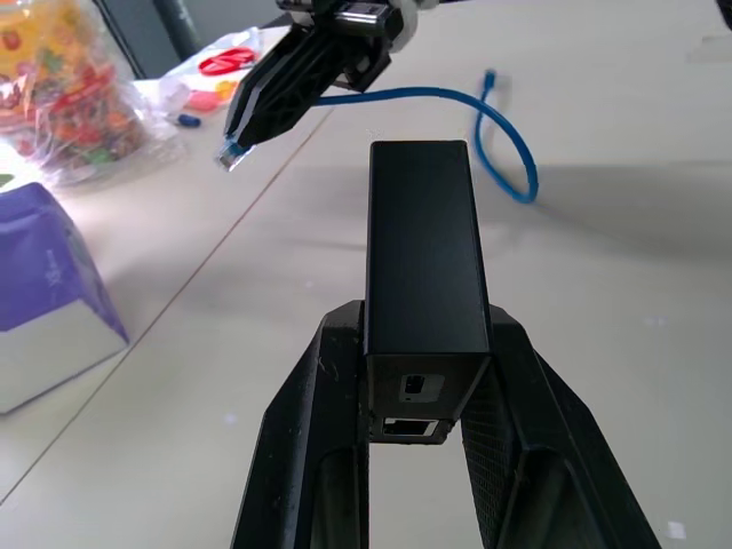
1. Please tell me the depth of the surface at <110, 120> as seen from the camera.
Looks like 44.8 centimetres.
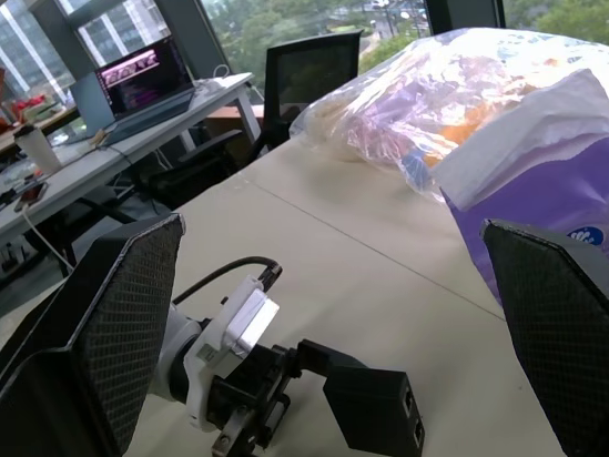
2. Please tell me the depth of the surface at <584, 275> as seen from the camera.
Looks like 7.0 centimetres.
